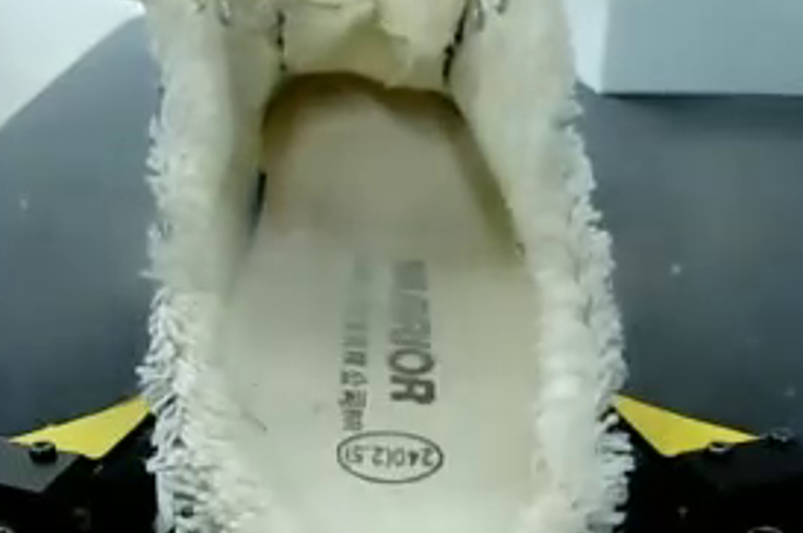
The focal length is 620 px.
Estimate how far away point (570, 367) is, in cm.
7.9
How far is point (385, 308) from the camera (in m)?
0.132
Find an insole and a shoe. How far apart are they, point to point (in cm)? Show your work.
Insole: at (379, 306), depth ≈ 13.2 cm
Shoe: at (388, 364), depth ≈ 11.6 cm
Gap across the image ≈ 0.9 cm
Depth gap = 13.2 - 11.6 = 1.6 cm
Distance = √(gap across the image² + depth gap²) = √(0.9² + 1.6²) = 1.8 cm
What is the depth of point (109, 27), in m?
1.467
